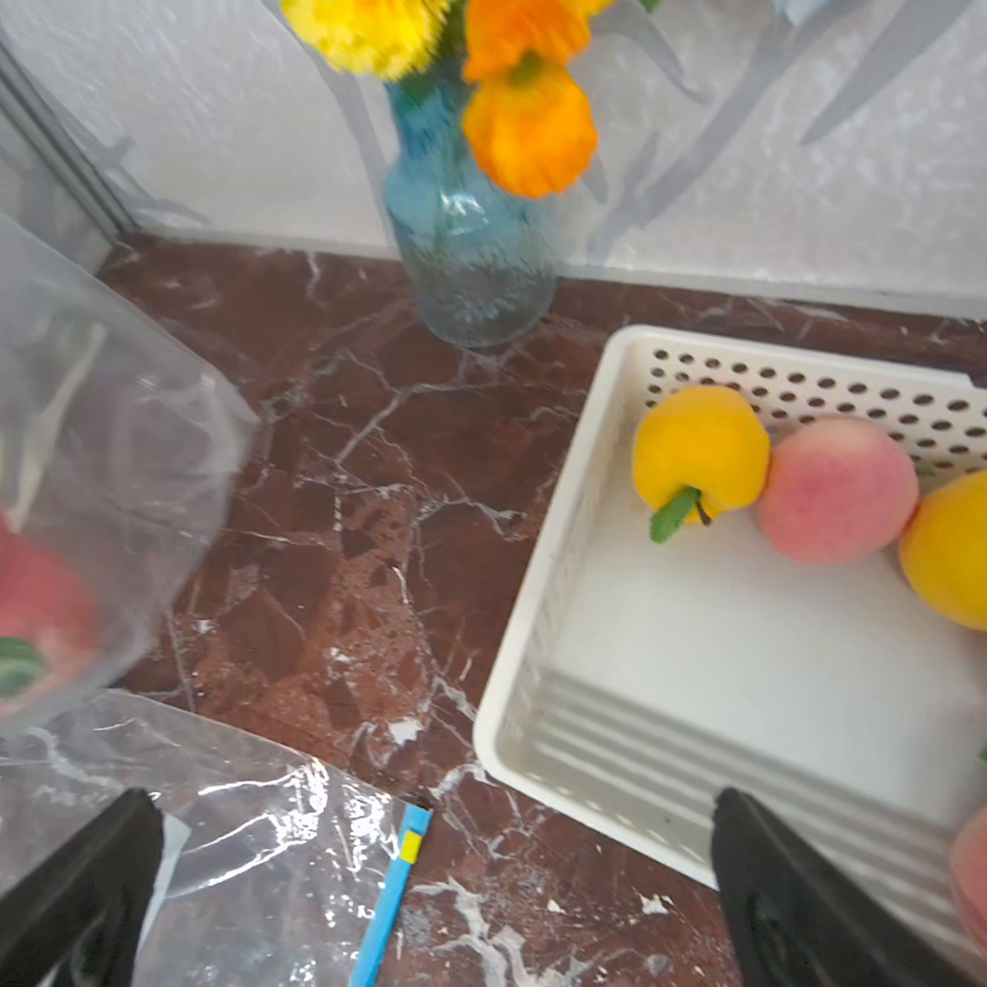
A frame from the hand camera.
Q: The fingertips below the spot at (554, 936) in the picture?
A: no
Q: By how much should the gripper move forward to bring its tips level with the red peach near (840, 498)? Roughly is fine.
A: 201 mm
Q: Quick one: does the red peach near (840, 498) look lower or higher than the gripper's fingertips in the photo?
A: higher
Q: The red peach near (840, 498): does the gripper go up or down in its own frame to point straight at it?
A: down
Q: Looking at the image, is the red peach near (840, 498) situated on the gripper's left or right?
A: right
